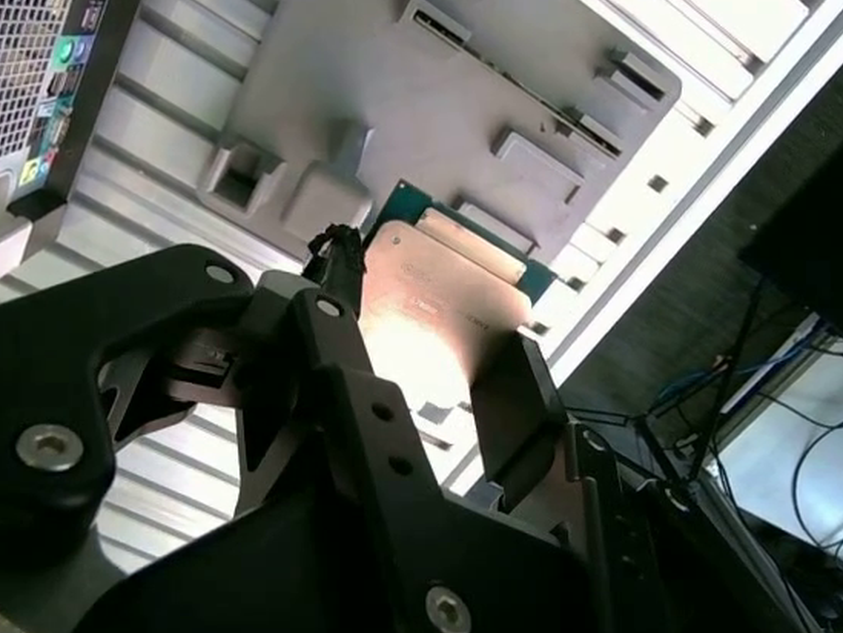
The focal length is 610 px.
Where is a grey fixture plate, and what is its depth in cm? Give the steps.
Pixel: (346, 54)
Edge pixels: (229, 119), (654, 127)
Size in pixels = √((654 − 229)² + (127 − 119)²) = 425 px
True size ≈ 24.9 cm
Depth = focal length × true size ÷ size in pixels = 610 × 24.9 ÷ 425 = 35.7 cm
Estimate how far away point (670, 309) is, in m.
1.34
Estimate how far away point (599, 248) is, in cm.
39.8
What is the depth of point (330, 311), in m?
0.11
